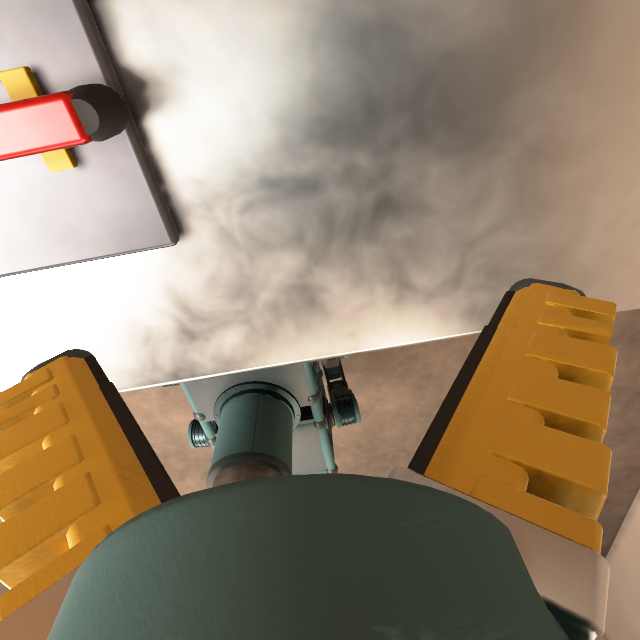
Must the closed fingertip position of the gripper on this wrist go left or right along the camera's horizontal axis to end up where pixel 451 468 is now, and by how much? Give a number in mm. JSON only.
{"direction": "right", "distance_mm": 25}

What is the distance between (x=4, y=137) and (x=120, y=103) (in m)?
0.06

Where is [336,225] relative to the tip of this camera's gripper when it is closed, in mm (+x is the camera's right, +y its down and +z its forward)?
(17, -80, 175)

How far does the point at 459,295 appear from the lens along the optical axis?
0.33m

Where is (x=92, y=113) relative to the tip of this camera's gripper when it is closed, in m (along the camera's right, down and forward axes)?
(-0.107, -0.113, 0.078)

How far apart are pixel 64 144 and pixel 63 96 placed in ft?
0.07

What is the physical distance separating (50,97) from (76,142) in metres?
0.02

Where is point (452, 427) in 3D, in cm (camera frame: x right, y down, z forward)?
(2.3, 1.9, 7.0)

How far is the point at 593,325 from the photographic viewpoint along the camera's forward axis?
0.277 ft

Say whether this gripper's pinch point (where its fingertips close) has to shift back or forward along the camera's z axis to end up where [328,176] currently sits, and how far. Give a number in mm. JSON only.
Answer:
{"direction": "forward", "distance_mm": 155}

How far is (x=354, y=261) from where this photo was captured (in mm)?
309

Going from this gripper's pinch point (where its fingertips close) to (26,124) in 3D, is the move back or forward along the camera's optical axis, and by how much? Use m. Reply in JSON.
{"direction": "forward", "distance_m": 0.078}

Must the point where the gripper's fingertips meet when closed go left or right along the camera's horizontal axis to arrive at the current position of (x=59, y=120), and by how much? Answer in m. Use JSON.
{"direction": "left", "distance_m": 0.123}

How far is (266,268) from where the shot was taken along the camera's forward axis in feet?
1.01

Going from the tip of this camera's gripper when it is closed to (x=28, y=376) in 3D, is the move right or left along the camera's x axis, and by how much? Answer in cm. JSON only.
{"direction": "left", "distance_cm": 7.0}

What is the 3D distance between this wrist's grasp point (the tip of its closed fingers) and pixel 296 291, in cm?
20.8

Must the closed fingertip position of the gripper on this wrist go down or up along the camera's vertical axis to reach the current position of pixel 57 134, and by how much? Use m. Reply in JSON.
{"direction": "up", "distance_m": 0.104}

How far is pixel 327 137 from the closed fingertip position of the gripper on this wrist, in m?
0.19

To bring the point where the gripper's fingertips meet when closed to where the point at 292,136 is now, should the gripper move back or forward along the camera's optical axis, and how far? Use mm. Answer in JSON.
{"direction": "forward", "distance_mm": 140}

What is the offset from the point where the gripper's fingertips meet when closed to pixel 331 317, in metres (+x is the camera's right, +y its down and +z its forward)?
(0.015, -0.013, 0.220)
